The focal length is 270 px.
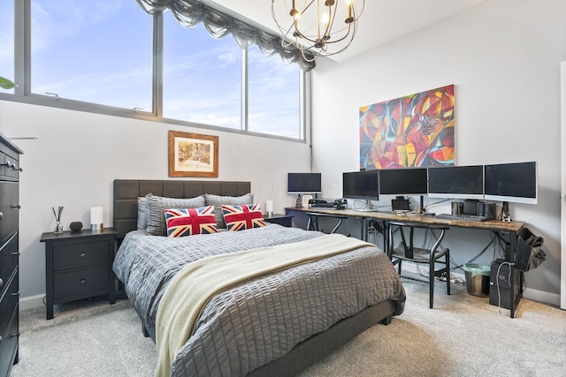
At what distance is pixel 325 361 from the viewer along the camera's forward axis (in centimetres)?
171

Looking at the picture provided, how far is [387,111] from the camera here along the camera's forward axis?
3.85 meters

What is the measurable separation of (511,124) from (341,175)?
88.9 inches

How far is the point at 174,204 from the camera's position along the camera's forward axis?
2.94m

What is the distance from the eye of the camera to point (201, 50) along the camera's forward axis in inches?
148

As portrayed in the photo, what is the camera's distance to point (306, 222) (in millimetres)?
4707

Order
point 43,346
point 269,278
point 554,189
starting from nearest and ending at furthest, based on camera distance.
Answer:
point 269,278, point 43,346, point 554,189

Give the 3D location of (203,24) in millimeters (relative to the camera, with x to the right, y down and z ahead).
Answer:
(-1036, -2152, 3504)

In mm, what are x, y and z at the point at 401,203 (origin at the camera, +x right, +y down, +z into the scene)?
(1592, 201, 3584)

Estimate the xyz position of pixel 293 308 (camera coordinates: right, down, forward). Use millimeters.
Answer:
(53, 630, 1403)

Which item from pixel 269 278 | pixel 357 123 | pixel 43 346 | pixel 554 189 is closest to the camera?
pixel 269 278

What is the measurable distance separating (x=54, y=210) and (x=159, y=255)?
1493mm

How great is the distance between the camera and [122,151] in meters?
3.01

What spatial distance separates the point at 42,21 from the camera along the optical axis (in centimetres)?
262

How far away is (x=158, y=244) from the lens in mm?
2219

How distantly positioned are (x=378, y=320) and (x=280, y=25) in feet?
11.6

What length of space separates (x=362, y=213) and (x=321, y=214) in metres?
0.56

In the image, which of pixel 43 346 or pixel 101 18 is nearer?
pixel 43 346

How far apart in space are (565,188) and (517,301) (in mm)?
1140

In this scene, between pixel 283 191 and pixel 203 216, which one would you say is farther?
pixel 283 191

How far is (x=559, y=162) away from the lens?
2.59 m

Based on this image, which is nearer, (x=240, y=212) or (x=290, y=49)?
(x=240, y=212)

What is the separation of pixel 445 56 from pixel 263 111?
2.63 m
